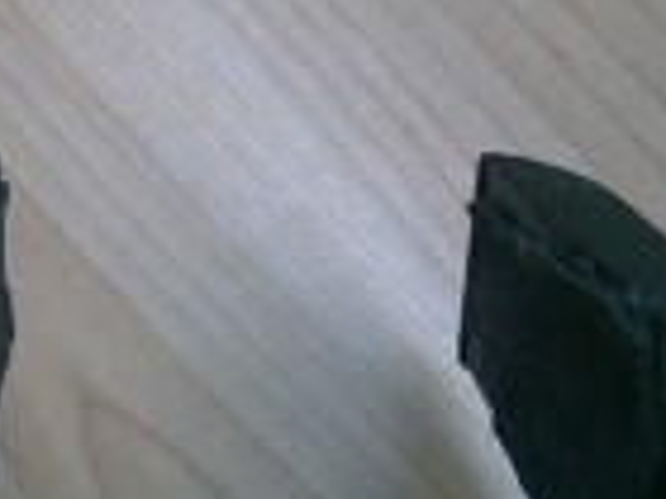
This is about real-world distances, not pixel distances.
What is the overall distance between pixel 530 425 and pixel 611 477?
0.041ft

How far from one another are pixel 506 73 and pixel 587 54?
12 mm

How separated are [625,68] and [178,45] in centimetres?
6.2

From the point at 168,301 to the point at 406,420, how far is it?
0.109ft

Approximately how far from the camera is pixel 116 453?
12.7 centimetres

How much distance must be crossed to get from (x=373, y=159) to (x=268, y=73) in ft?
0.07

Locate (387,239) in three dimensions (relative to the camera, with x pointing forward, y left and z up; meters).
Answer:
(0.139, -0.007, 0.001)

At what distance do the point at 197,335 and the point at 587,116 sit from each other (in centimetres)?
6.1

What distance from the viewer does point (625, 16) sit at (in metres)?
0.15

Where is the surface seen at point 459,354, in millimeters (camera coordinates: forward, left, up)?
(130, -14, -12)

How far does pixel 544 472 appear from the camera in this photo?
9.1 centimetres

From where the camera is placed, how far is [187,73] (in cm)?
14.7

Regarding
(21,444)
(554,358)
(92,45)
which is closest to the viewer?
(554,358)

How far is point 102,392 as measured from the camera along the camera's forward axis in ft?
0.43

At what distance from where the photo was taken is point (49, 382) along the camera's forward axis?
5.10 inches

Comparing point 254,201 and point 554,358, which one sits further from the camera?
point 254,201

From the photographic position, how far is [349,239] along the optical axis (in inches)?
5.47

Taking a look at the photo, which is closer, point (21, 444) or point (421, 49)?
point (21, 444)

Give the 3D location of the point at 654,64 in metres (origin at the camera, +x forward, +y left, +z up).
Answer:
(0.150, -0.043, 0.026)

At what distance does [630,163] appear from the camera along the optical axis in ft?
0.47

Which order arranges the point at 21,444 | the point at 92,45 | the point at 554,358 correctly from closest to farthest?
the point at 554,358
the point at 21,444
the point at 92,45

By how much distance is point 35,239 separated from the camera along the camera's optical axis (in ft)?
0.45
